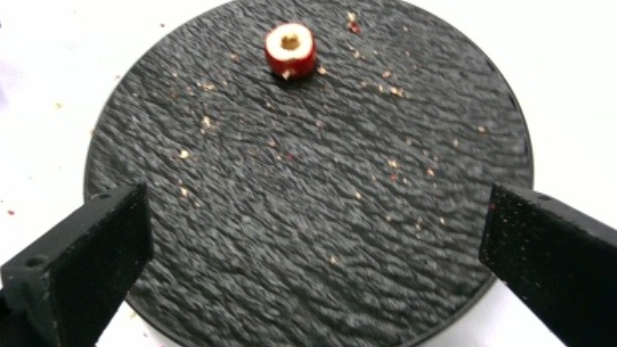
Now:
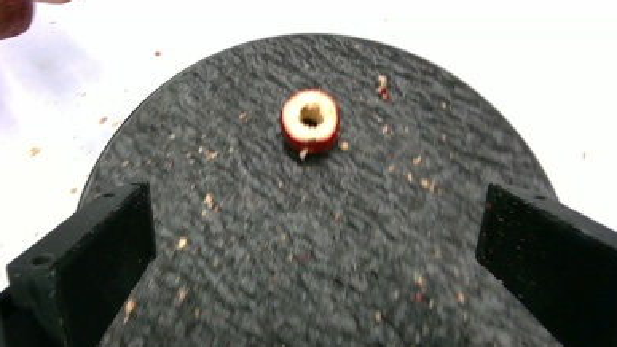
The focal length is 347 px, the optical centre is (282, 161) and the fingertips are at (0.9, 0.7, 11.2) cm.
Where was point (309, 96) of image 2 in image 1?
[288, 28]
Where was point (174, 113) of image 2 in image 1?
[175, 57]
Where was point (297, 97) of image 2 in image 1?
[277, 29]
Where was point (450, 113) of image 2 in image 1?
[411, 34]
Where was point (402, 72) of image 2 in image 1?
[368, 8]
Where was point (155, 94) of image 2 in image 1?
[158, 44]
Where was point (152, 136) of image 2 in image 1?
[157, 75]
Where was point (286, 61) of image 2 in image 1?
[269, 11]
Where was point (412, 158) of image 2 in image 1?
[381, 73]
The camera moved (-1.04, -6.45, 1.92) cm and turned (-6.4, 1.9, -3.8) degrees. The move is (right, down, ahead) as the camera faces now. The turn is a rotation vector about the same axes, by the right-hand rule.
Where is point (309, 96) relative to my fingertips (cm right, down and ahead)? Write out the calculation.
Same point in image 1: (288, 28)
Lens distortion: small
Without the rotation = (288, 28) rotated by (6.4, -1.9, 3.8) degrees = (287, -18)
Shift in y = -18 - 96 = -114 px
Pixels from centre = -18 - 161 = -179 px
Depth = (focal length * move down - pixels from centre * move ahead) / shift = (347 * (-6.45) - (-179) * 1.92) / (-114) = (-2238.15 - (-343.68)) / (-114) = -1894.47 / (-114) = 16.6 cm
Right of the camera = (x - centre x) * depth / focal length = (309 - 282) * 16.6 / 347 = 1.3 cm
Down from the camera = (y - centre y) * depth / focal length = (96 - 161) * 16.6 / 347 = -3.1 cm
Offset = (right, down, depth) - fingertips = (1.3, -3.1, 16.6) - (0.9, 0.7, 11.2) = (0.4, -3.8, 5.4) cm
Would the fingertips close on that exact spot? no
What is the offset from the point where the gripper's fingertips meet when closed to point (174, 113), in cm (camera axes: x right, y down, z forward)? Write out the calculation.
Same point in image 1: (175, 57)
Lens distortion: small
Without the rotation = (175, 57) rotated by (6.4, -1.9, 3.8) degrees = (166, 4)
Shift in y = 4 - 113 = -109 px
Pixels from centre = 4 - 161 = -157 px
Depth = (focal length * move down - pixels from centre * move ahead) / shift = (347 * (-6.45) - (-157) * 1.92) / (-109) = (-2238.15 - (-301.44)) / (-109) = -1936.71 / (-109) = 17.8 cm
Right of the camera = (x - centre x) * depth / focal length = (174 - 282) * 17.8 / 347 = -5.5 cm
Down from the camera = (y - centre y) * depth / focal length = (113 - 161) * 17.8 / 347 = -2.5 cm
Offset = (right, down, depth) - fingertips = (-5.5, -2.5, 17.8) - (0.9, 0.7, 11.2) = (-6.4, -3.2, 6.6) cm
Would the fingertips close on that exact spot? no
